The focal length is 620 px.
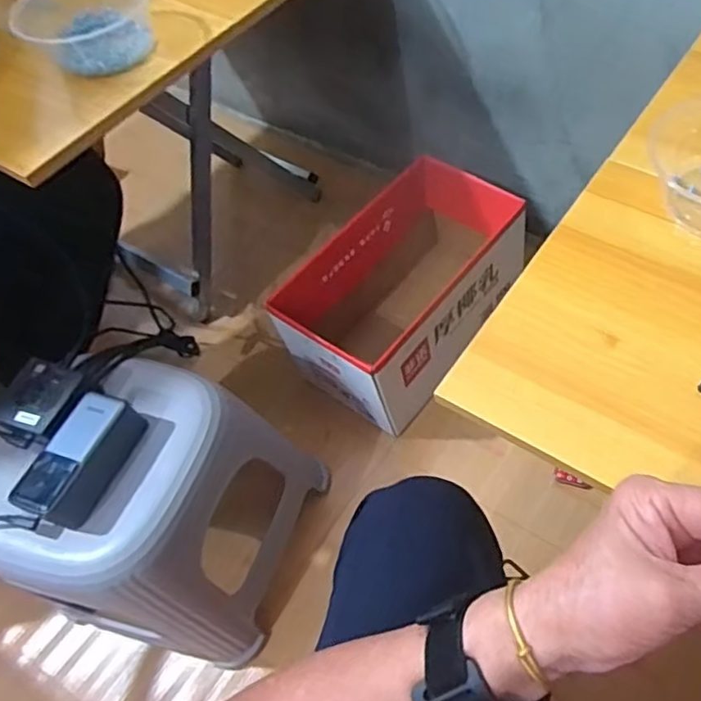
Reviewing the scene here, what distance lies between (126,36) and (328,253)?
34.5cm

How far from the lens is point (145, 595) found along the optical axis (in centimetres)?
68.7

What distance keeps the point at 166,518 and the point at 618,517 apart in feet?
1.75

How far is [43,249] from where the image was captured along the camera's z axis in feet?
2.52

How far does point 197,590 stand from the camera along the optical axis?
2.444 ft

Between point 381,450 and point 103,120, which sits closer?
point 103,120

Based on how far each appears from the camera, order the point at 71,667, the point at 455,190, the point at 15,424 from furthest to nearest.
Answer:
the point at 455,190 > the point at 71,667 > the point at 15,424

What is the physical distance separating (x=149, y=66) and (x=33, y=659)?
2.428 ft

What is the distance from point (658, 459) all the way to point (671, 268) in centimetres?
17.3

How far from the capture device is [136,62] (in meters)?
0.77

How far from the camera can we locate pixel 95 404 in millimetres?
690

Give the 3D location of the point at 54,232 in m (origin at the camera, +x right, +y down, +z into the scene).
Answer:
(-0.299, -0.125, 0.767)

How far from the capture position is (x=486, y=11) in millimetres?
852

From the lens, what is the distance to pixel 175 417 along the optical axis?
0.72 meters

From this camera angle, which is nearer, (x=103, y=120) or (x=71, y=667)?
(x=103, y=120)

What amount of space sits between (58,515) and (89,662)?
342 mm

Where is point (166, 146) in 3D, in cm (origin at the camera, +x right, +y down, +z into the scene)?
(-36.5, -44.0, 149.8)

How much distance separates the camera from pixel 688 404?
39.7 centimetres

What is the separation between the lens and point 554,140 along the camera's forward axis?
904mm

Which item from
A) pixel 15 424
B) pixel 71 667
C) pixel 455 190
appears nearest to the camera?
pixel 15 424

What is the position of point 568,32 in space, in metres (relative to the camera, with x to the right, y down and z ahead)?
(0.294, -0.418, 0.789)

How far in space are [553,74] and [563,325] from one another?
54.6 cm
